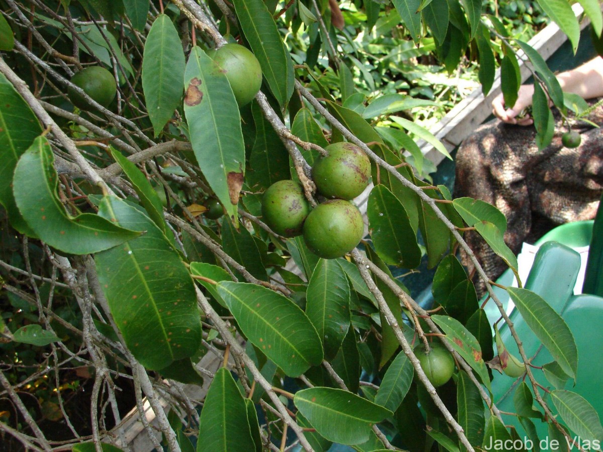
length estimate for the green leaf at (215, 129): 0.099 meters.
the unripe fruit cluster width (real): 0.067 meters.
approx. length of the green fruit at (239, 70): 0.037 meters.
